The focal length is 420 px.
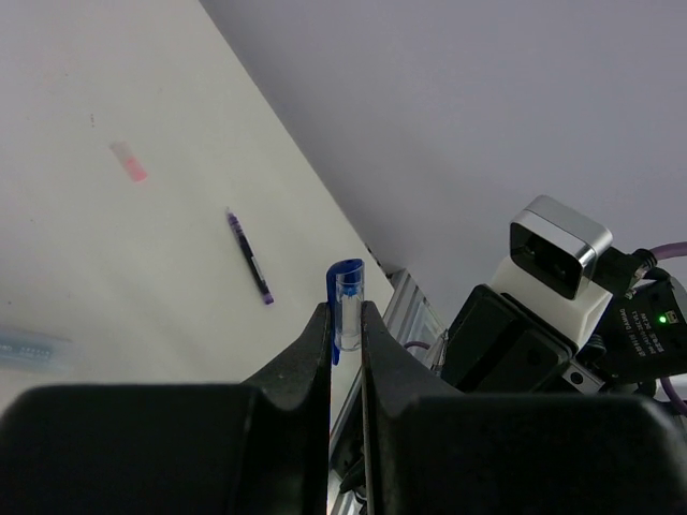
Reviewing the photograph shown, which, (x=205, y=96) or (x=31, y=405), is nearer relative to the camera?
(x=31, y=405)

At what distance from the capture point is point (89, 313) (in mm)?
336

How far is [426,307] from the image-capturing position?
2.649 feet

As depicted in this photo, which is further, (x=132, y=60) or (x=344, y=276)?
(x=132, y=60)

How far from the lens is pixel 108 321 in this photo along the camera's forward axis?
0.346 m

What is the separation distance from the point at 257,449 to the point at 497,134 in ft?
2.143

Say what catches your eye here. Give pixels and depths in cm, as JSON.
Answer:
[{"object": "purple pen", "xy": [249, 258], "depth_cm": 49.1}, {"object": "blue cap", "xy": [346, 306], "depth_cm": 14.0}]

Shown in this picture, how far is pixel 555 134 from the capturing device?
0.594 metres

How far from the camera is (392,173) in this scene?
70.6 centimetres

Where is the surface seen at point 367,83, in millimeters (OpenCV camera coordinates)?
(27, -270, 643)

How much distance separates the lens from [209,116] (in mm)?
530

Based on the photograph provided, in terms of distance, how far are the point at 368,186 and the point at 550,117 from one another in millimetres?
297

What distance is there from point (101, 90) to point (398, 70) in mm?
396

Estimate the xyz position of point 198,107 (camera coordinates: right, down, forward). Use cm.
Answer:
(-18.8, -18.7, 51.7)

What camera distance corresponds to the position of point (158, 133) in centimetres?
45.6

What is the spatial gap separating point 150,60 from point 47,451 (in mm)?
556

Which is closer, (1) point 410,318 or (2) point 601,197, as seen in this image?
(2) point 601,197

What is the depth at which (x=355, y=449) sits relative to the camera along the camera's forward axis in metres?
0.506
